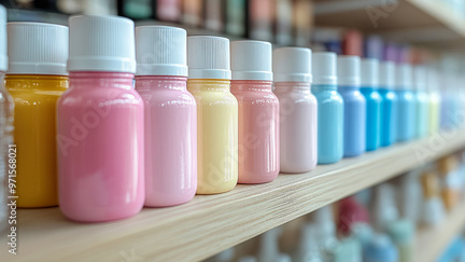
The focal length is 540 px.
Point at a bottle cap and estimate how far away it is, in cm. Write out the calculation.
Location: (101, 44)
Endpoints: (69, 39), (134, 49)
Size in the image = √((134 − 69)² + (49 − 39)²) = 66 px
Physical size ≈ 3.2 cm
Distance = focal length × physical size / size in the image = 540 × 3.2 / 66 = 26.2 cm
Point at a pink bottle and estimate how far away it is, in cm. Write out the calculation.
Location: (100, 124)
Endpoints: (100, 16), (100, 221)
Size in the image = 221 − 16 = 205 px
Physical size ≈ 10.0 cm
Distance = focal length × physical size / size in the image = 540 × 10.0 / 205 = 26.3 cm
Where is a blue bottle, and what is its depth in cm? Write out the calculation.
Location: (327, 108)
Endpoints: (324, 52), (332, 162)
Size in the image = √((332 − 324)² + (162 − 52)²) = 110 px
Physical size ≈ 8.7 cm
Distance = focal length × physical size / size in the image = 540 × 8.7 / 110 = 42.7 cm
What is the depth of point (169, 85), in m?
0.296
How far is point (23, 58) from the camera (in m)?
0.286
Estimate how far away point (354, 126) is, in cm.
47.1
